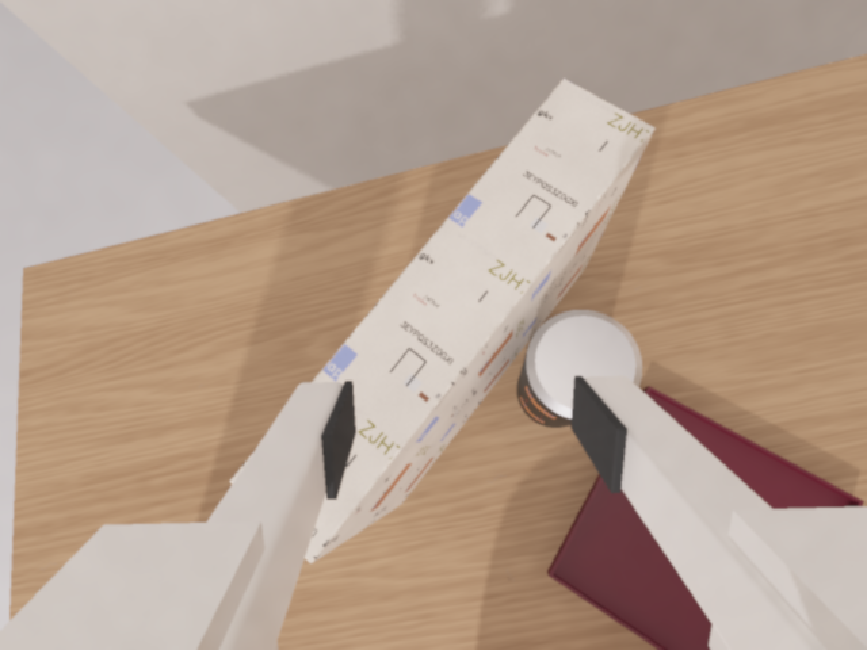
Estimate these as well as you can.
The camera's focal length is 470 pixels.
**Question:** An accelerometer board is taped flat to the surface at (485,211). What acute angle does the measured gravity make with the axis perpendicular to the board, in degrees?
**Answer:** 0 degrees

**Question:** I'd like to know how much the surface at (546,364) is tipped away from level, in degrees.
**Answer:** 0 degrees

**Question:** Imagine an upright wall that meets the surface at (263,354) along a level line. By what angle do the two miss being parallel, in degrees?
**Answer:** 90 degrees

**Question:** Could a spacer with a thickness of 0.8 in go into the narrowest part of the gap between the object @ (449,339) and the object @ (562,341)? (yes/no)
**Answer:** no

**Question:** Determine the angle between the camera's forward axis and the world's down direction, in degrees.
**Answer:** 16 degrees

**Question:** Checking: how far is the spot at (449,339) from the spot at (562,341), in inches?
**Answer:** 2.5 in

